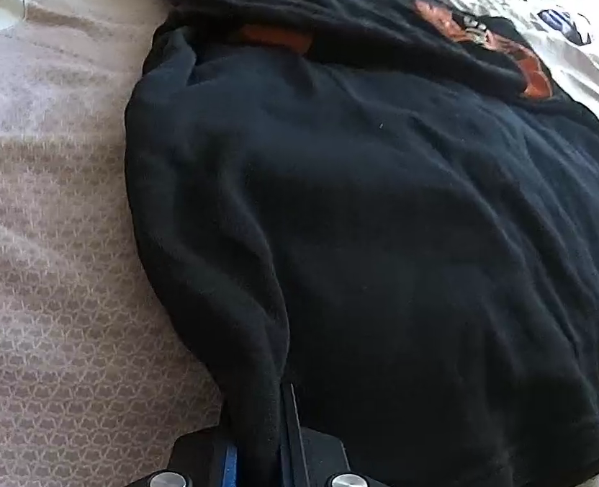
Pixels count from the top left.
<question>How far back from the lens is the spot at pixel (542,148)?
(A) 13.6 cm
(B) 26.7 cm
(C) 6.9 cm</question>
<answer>B</answer>
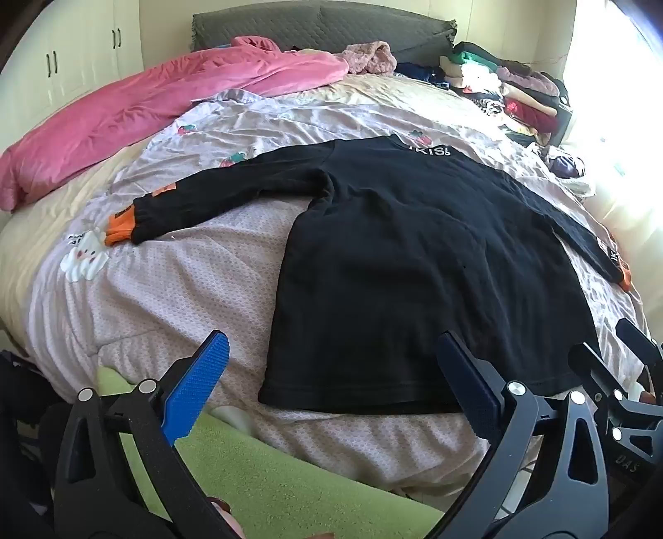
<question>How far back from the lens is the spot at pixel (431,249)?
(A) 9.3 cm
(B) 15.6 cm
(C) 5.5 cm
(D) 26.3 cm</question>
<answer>D</answer>
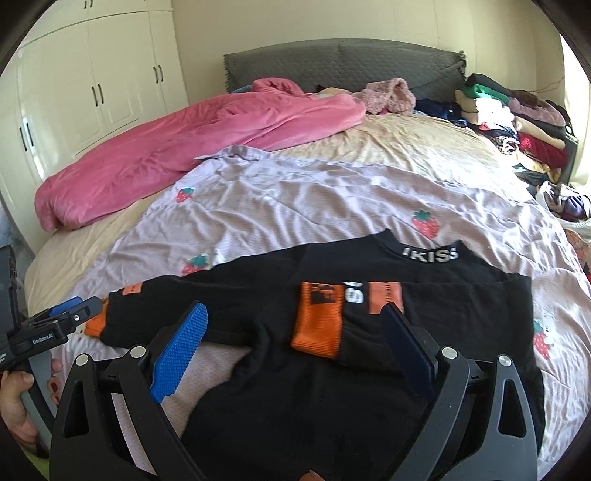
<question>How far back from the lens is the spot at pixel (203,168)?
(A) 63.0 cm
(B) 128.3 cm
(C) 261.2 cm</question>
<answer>A</answer>
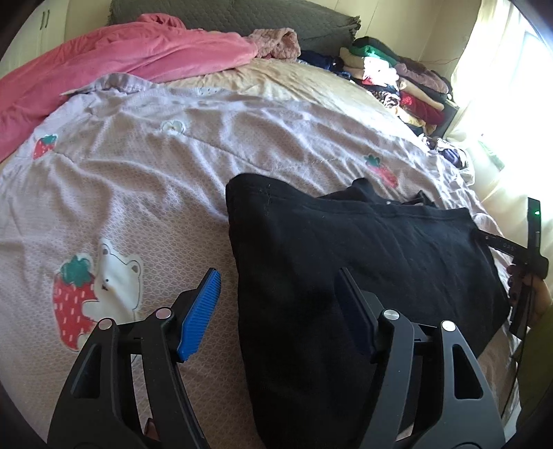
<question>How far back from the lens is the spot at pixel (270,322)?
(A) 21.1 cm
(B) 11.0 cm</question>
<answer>B</answer>
